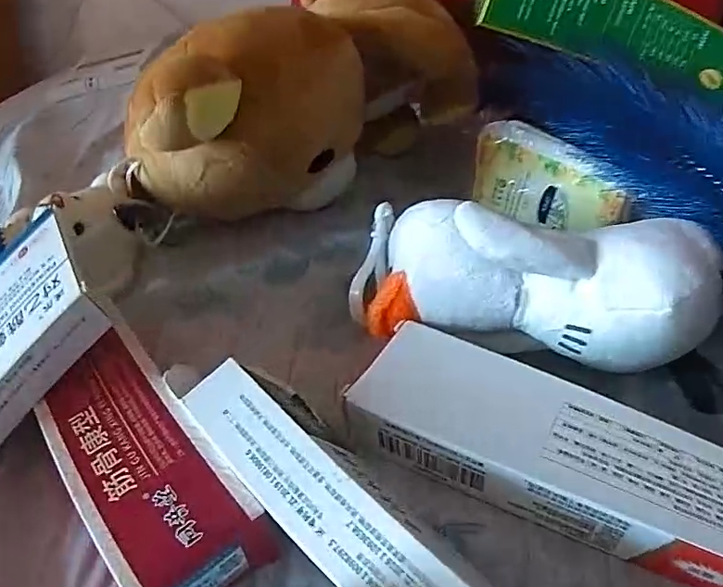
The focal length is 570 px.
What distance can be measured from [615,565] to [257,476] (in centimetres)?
10.4

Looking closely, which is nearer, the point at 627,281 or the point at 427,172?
the point at 627,281

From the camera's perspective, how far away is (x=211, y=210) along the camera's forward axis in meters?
0.247

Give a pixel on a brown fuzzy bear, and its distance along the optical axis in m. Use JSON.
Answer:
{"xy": [264, 106], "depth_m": 0.213}

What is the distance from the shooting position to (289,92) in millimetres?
218

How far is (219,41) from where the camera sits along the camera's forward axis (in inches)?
8.06

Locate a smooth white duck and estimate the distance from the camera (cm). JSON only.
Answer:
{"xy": [562, 282], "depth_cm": 17.2}

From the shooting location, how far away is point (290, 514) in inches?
5.08

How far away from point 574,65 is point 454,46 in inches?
2.19

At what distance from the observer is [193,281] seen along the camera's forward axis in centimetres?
24.5

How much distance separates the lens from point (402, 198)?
0.971ft

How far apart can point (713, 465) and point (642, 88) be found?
0.154m

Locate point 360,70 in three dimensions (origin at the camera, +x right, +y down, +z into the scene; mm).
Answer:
(-5, -102, 247)

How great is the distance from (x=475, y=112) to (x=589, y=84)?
76mm

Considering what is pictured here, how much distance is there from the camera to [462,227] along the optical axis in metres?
0.186

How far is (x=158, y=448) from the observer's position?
0.151 m

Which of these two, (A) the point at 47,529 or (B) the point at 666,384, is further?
(B) the point at 666,384

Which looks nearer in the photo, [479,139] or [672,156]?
[672,156]

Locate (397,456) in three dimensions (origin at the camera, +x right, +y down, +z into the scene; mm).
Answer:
(10, 49, 165)
